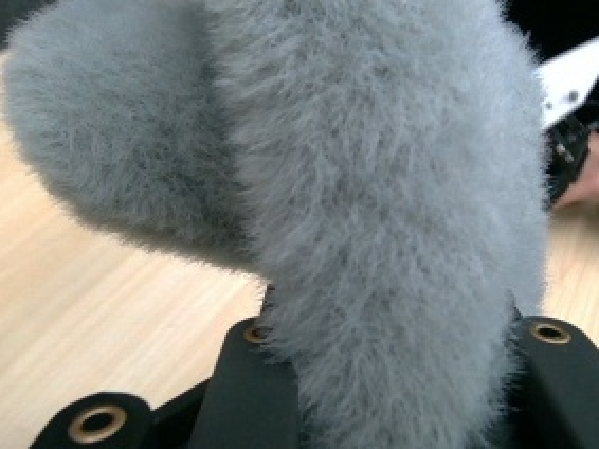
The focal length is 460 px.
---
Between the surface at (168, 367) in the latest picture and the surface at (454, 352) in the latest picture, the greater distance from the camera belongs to the surface at (168, 367) in the latest picture.
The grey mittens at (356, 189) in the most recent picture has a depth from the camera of 6.6 cm.
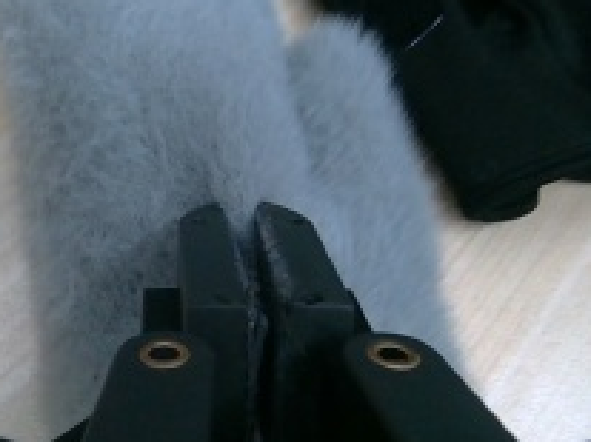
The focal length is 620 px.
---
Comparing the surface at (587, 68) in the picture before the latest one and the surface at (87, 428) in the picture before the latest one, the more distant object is the surface at (587, 68) in the picture before the latest one.
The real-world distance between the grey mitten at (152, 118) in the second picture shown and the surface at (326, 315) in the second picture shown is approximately 7.1 cm.
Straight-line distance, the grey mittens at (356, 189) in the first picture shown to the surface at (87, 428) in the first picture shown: 4.9 cm.
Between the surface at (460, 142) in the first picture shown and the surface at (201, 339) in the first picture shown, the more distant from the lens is the surface at (201, 339) in the first picture shown.
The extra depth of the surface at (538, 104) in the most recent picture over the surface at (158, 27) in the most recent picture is 2.4 cm.
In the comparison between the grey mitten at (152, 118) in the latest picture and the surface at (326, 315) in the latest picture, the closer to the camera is the surface at (326, 315) in the latest picture.
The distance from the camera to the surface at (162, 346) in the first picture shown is 31.7 cm.
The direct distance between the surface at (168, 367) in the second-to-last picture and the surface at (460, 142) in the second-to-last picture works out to 28.8 cm.
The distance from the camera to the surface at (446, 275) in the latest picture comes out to 16.5 cm.
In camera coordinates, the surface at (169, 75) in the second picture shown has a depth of 13.7 cm.
